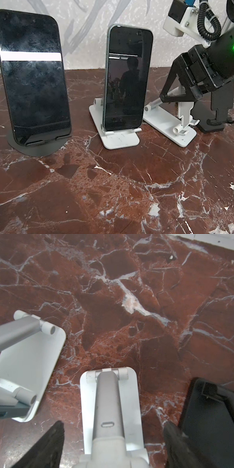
> Work out how far the spot at pixel [62, 60] is from the camera's viewpoint. Use inches. No need to be exact. Just the number.
11
> Identify whichever of the spot at pixel [2, 179] and the white phone stand @ [119, 139] lies farther from the camera.
white phone stand @ [119, 139]
> What distance is the teal phone @ [127, 76] from the camera at? Use inches. No need to be exact. Just the number.
12
